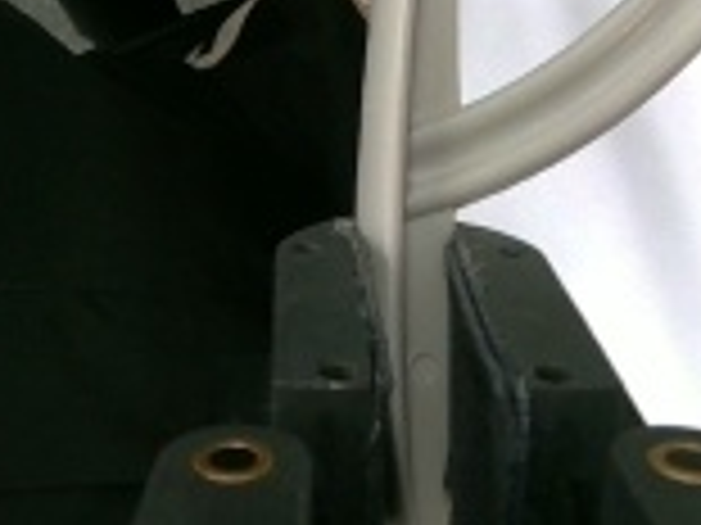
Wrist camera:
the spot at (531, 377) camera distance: 7.7 cm
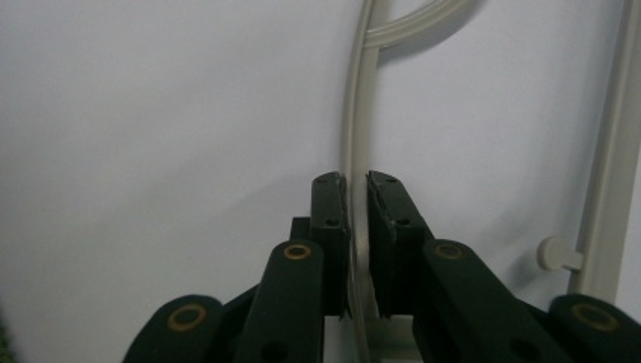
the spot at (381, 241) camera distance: 8.0 cm
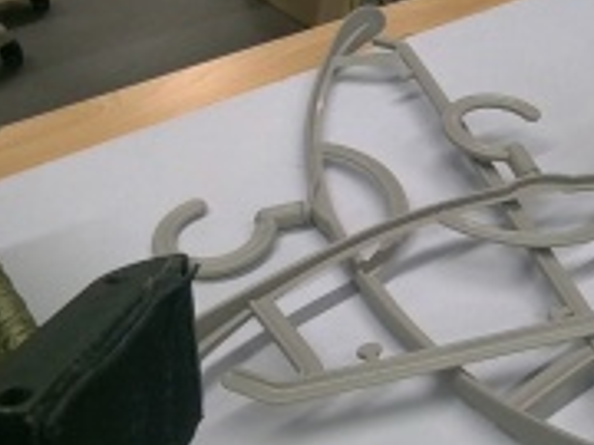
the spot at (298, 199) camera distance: 41.1 cm
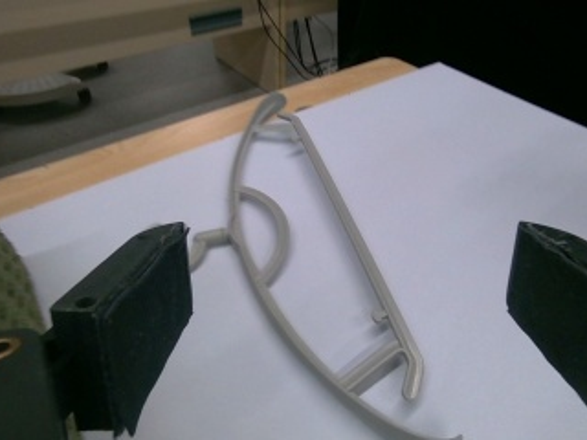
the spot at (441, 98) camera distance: 54.6 cm
